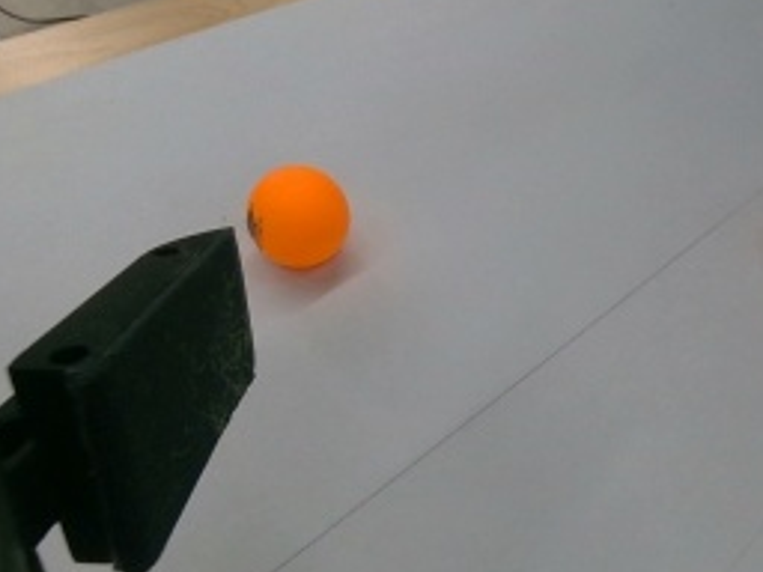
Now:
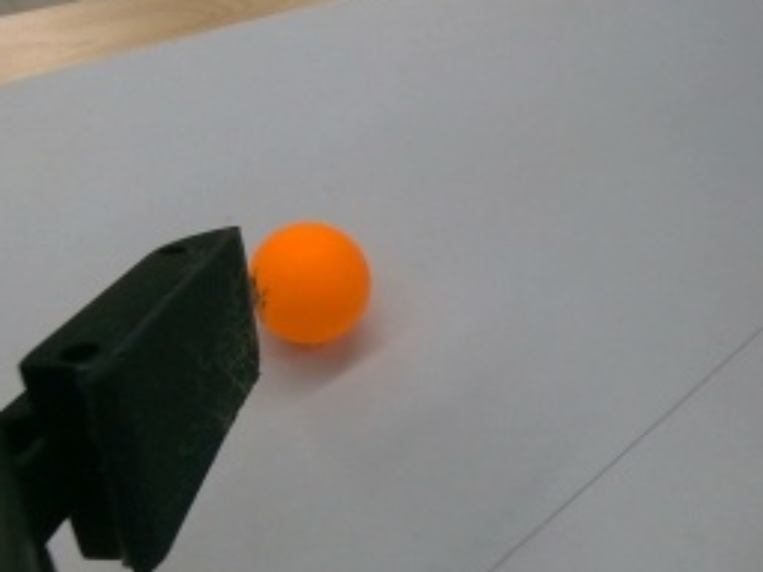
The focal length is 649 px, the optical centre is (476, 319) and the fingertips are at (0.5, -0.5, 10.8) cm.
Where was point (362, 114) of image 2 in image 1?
[345, 87]
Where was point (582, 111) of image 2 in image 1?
[547, 71]
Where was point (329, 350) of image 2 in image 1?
[317, 272]
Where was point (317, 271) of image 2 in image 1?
[303, 206]
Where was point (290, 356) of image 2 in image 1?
[284, 278]
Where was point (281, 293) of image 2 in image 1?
[273, 225]
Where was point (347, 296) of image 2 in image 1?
[331, 227]
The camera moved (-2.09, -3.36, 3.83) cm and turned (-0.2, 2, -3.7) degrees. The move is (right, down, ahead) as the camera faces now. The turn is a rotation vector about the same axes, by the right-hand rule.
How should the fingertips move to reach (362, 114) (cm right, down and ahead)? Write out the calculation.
In image 1: (345, 87)
Lens distortion: small
Without the rotation = (345, 87) rotated by (0.2, -2, 3.7) degrees = (337, 74)
Shift in y = 74 - 114 = -40 px
Pixels from centre = 74 - 319 = -245 px
Depth = (focal length · move down - pixels from centre · move ahead) / shift = (649 · (-3.36) - (-245) · 3.83) / (-40) = (-2180.64 - (-938.35)) / (-40) = -1242.29 / (-40) = 31.1 cm
Right of the camera = (x - centre x) · depth / focal length = (362 - 476) · 31.1 / 649 = -5.5 cm
Down from the camera = (y - centre y) · depth / focal length = (114 - 319) · 31.1 / 649 = -9.8 cm
Offset = (right, down, depth) - fingertips = (-5.5, -9.8, 31.1) - (0.5, -0.5, 10.8) = (-6.0, -9.3, 20.3) cm
Would the fingertips close on that exact spot? no
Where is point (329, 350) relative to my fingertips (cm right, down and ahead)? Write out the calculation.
In image 1: (317, 272)
Lens distortion: small
Without the rotation = (317, 272) rotated by (0.2, -2, 3.7) degrees = (296, 258)
Shift in y = 258 - 350 = -92 px
Pixels from centre = 258 - 319 = -61 px
Depth = (focal length · move down - pixels from centre · move ahead) / shift = (649 · (-3.36) - (-61) · 3.83) / (-92) = (-2180.64 - (-233.63)) / (-92) = -1947.01 / (-92) = 21.2 cm
Right of the camera = (x - centre x) · depth / focal length = (329 - 476) · 21.2 / 649 = -4.8 cm
Down from the camera = (y - centre y) · depth / focal length = (350 - 319) · 21.2 / 649 = 1.0 cm
Offset = (right, down, depth) - fingertips = (-4.8, 1.0, 21.2) - (0.5, -0.5, 10.8) = (-5.3, 1.5, 10.4) cm
Would the fingertips close on that exact spot? no
